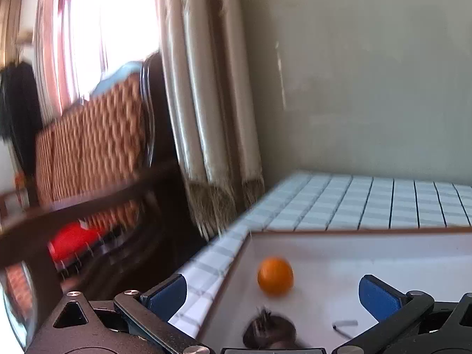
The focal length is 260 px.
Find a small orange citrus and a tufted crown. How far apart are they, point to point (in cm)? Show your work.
Small orange citrus: at (275, 275), depth ≈ 25.2 cm
Tufted crown: at (270, 333), depth ≈ 19.5 cm
Offset in the image plane ≈ 3.5 cm
Depth offset = 25.2 − 19.5 = 5.7 cm
Total distance = √(offset in the image plane² + depth offset²) = √(3.5² + 5.7²) = 6.7 cm
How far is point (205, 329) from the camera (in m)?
0.188
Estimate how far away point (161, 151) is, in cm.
64.3
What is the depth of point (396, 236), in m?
0.278
